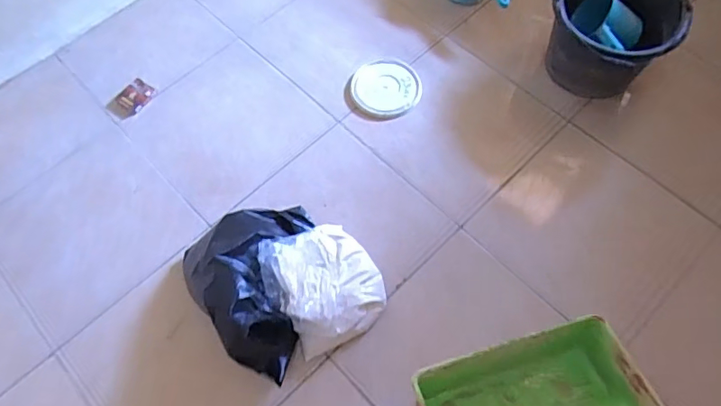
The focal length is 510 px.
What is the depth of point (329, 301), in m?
0.99
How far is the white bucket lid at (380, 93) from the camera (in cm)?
129.3
